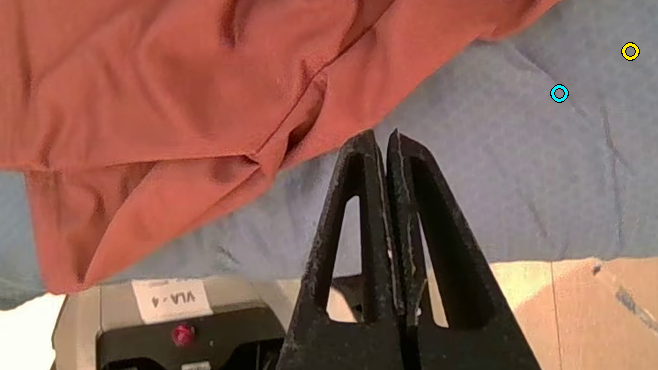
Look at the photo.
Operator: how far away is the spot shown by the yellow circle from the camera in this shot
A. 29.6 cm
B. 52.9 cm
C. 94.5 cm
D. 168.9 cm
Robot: A.
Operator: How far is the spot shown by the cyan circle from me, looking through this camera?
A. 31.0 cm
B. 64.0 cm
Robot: A.
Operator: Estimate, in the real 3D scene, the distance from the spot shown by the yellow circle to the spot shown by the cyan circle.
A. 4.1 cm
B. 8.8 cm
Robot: A.
